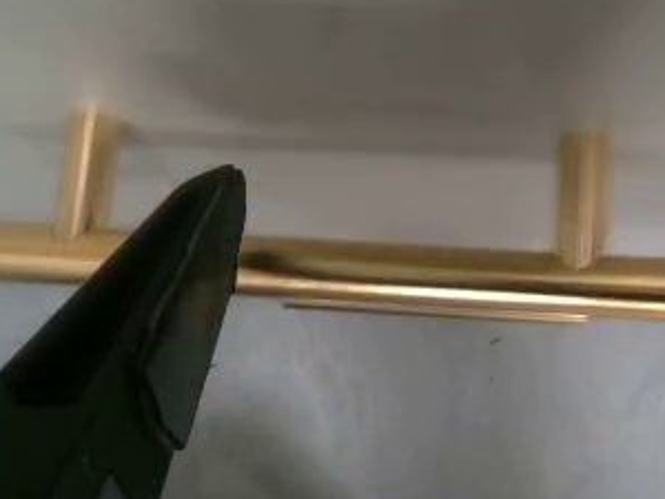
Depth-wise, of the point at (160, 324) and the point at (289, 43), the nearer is the point at (160, 324).
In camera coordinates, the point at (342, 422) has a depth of 0.535m.
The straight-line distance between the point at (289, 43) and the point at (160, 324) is 0.050m.
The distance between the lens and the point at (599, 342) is 0.504m.
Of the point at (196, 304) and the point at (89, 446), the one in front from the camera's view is the point at (89, 446).
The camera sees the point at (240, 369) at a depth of 0.549m.
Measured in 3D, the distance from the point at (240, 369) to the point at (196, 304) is 0.449m.
